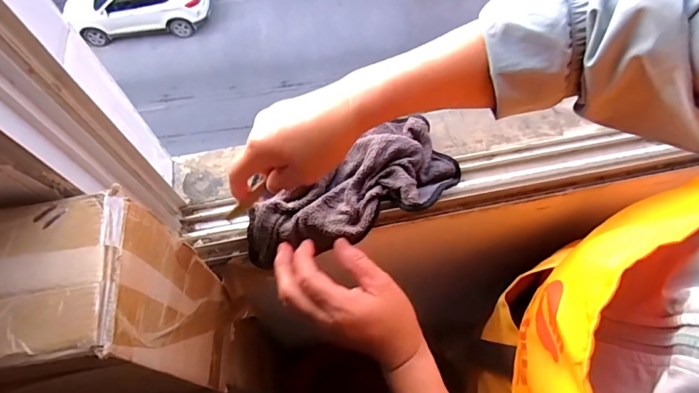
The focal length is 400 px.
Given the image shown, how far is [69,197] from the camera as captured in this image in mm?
267

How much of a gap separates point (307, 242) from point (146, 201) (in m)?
0.155

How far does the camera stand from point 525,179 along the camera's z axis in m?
0.458

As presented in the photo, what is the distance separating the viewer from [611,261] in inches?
9.31

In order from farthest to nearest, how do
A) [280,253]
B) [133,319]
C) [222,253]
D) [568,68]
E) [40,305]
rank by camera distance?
[222,253], [280,253], [568,68], [133,319], [40,305]

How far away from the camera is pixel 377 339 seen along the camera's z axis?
1.153 feet

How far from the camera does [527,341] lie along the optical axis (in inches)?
12.21

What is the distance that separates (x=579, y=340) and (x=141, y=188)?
36.3cm

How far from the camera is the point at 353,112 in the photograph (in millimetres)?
317

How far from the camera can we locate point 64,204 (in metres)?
0.255

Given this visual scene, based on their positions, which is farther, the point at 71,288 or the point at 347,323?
the point at 347,323

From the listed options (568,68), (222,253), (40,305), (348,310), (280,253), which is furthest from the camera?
(222,253)

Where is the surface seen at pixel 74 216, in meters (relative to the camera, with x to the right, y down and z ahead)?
(-0.171, 0.012, 0.251)

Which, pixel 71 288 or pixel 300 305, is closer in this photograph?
pixel 71 288

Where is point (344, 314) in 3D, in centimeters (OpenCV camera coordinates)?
(-0.4, 10.0, 34.3)

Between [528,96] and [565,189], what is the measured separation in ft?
0.615

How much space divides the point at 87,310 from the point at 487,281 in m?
1.084

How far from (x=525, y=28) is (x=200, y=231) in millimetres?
374

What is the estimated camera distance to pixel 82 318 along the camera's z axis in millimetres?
220

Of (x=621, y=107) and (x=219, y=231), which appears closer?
(x=621, y=107)

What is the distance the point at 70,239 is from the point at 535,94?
337 mm

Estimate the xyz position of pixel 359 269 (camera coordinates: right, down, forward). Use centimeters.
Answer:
(0.9, 6.6, 36.7)

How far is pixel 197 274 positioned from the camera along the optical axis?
1.191 ft
